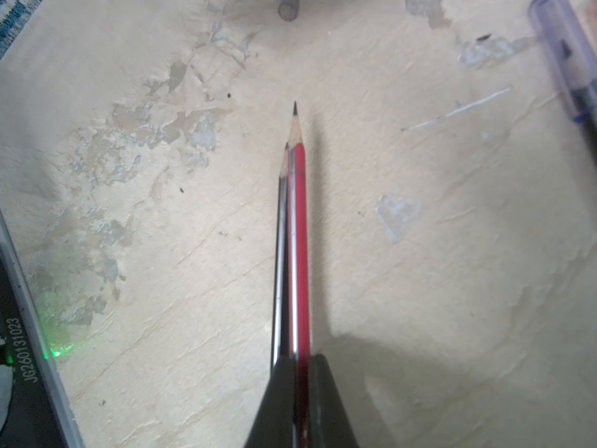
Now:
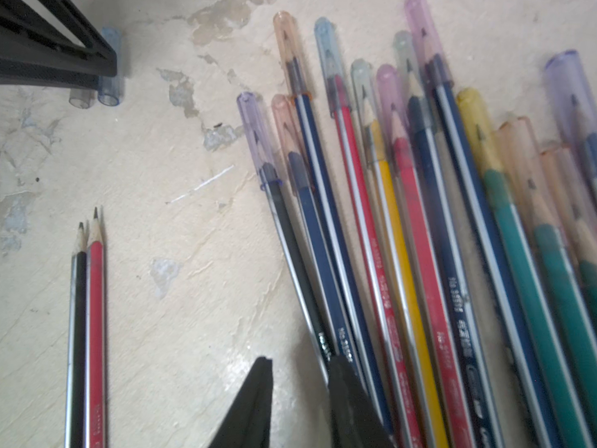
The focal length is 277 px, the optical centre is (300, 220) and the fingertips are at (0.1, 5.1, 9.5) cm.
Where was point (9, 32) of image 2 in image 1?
out of view
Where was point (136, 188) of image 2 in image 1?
[357, 110]
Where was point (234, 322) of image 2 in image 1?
[515, 291]
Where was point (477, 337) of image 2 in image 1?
out of view
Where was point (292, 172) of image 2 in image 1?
out of view
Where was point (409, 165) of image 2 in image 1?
out of view
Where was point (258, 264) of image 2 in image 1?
[556, 219]
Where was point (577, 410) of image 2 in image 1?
out of view
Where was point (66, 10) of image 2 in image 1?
out of view
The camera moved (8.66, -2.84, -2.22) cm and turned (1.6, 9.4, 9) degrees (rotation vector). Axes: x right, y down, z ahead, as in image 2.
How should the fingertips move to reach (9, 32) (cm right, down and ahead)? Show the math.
Same point in image 1: out of view, so can't triangulate
Estimated depth ~ 11.2 cm
Right of the camera ~ -11.8 cm
Down from the camera ~ -7.1 cm
From the fingertips = (right, down, depth) - fingertips = (-11.8, -7.1, 11.2) - (0.1, 5.1, 9.5) = (-11.9, -12.2, 1.7) cm
Between the fingers? no
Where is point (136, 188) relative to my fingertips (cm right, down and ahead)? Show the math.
Same point in image 1: (357, 110)
Lens distortion: small
Without the rotation = (357, 110) rotated by (-1.6, -9.4, -9) degrees = (294, 117)
Shift in x = 294 - 136 = 158 px
Pixels from centre = 294 - 300 = -6 px
Depth = (focal length * move right - pixels from centre * move ahead) / shift = (277 * 8.66 - (-6) * (-2.22)) / 158 = (2398.82 - 13.32) / 158 = 2385.5 / 158 = 15.1 cm
Right of the camera ~ -9.0 cm
Down from the camera ~ -1.6 cm
From the fingertips = (right, down, depth) - fingertips = (-9.0, -1.6, 15.1) - (0.1, 5.1, 9.5) = (-9.1, -6.7, 5.6) cm
Between the fingers? no
